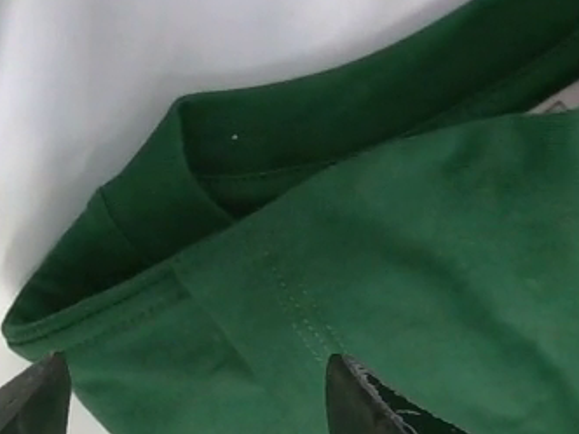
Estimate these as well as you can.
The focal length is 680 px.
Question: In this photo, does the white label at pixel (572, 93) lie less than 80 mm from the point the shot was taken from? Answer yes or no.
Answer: no

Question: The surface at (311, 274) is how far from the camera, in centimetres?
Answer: about 17.6 cm

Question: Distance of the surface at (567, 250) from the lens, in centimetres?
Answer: about 17.6 cm

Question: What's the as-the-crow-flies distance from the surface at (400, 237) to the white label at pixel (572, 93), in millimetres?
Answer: about 52 mm

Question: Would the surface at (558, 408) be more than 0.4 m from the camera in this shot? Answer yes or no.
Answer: no

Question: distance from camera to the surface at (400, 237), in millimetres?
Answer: about 175 mm

